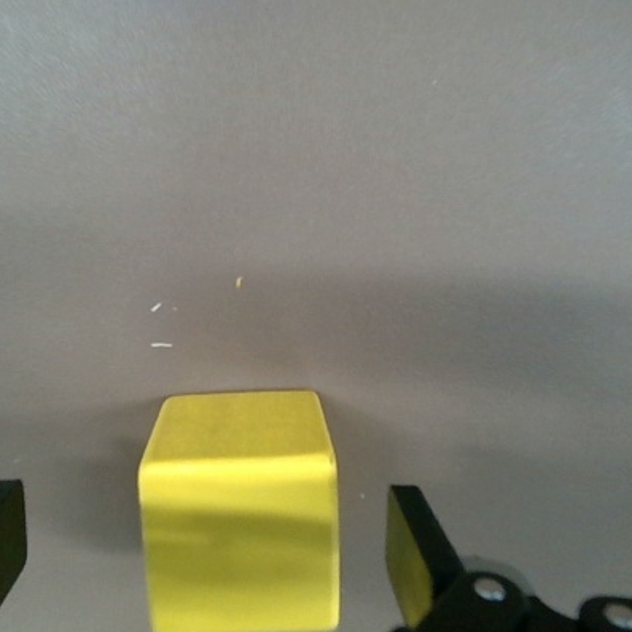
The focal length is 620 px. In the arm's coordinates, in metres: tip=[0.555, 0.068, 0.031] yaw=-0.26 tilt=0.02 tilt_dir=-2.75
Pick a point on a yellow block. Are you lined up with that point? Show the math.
Yellow block: at (239, 465)
Spot straight below the gripper: (211, 500)
Offset right in the image ≈ 0.009 m
Offset up in the image ≈ 0.014 m
Image right, in the arm's axes = (cos(yaw), sin(yaw)) = (cos(-0.26), sin(-0.26)) = (0.966, -0.257)
Image up, in the arm's axes = (-sin(yaw), cos(yaw)) = (0.257, 0.966)
Move = offset right * image right + offset up * image up = 0.009 * (0.966, -0.257) + 0.014 * (0.257, 0.966) = (0.012, 0.011) m
New position = tip + move = (0.555, 0.068) + (0.012, 0.011) = (0.567, 0.079) m
Length of the move = sqrt(0.012^2 + 0.011^2) = 0.016 m
Lined up (within 0.02 m)? 0.016 < 0.02, so yes
